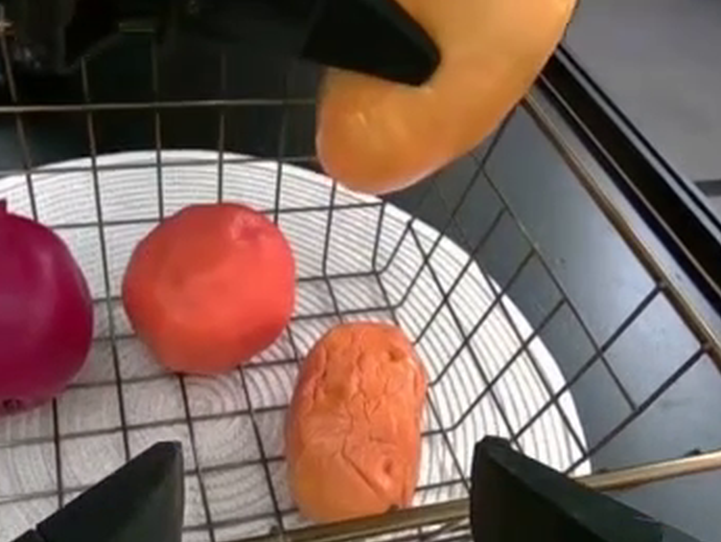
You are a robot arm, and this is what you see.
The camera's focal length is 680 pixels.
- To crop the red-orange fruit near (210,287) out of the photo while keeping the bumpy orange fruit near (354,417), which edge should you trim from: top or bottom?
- Top.
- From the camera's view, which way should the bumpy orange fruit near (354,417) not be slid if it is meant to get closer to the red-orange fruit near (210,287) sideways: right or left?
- Right.
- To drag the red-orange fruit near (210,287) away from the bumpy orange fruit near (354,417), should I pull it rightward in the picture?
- No.
